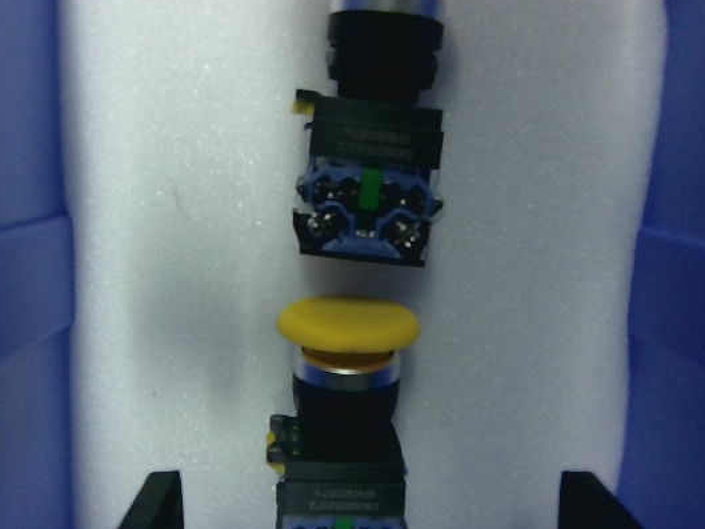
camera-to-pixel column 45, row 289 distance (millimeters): 175
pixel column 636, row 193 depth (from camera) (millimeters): 192
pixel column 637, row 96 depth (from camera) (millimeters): 186
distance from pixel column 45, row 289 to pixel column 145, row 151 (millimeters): 50
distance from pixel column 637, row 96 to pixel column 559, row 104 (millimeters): 24
